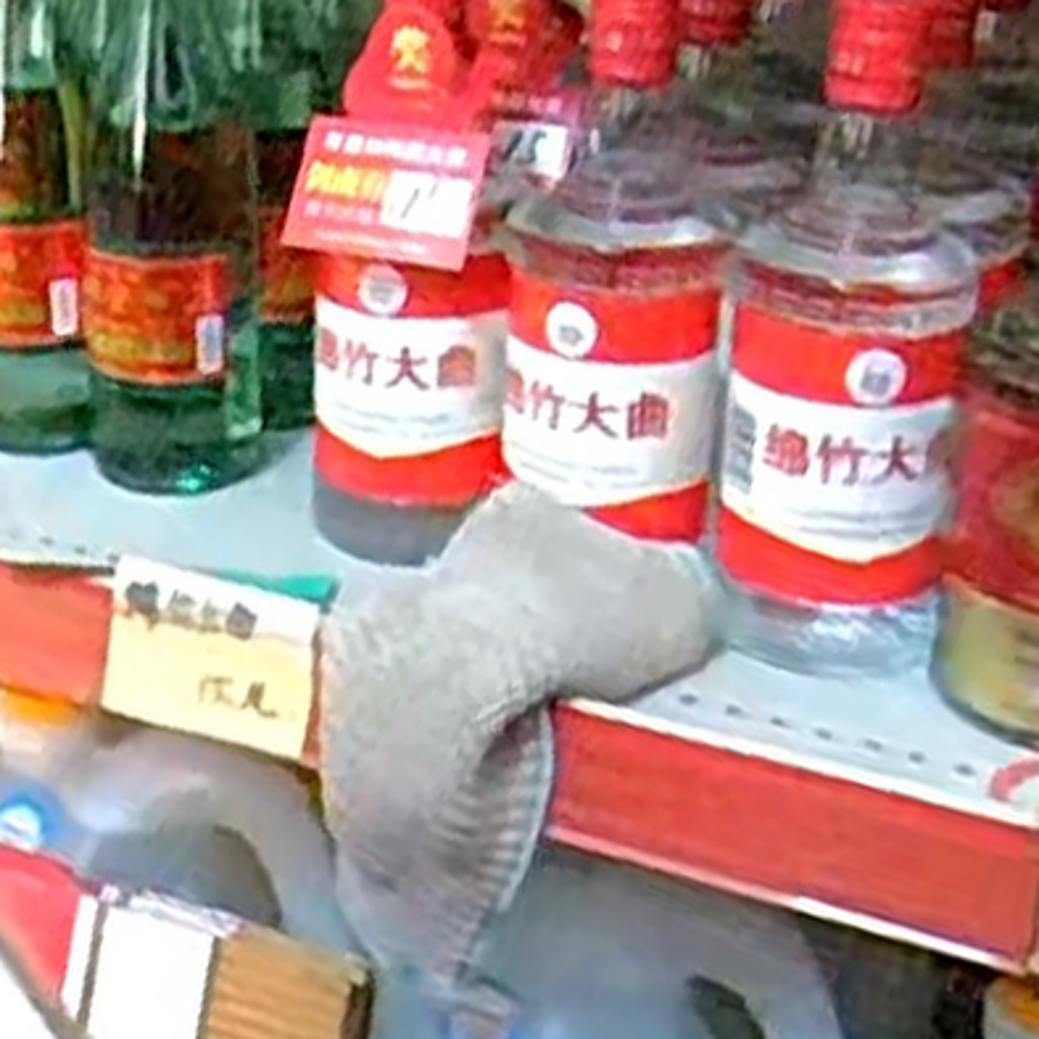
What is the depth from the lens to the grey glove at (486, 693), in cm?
63.5
